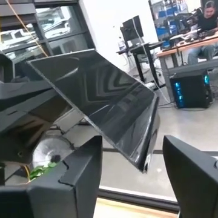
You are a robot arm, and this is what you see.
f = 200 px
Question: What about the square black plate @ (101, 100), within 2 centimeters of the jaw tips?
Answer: nope

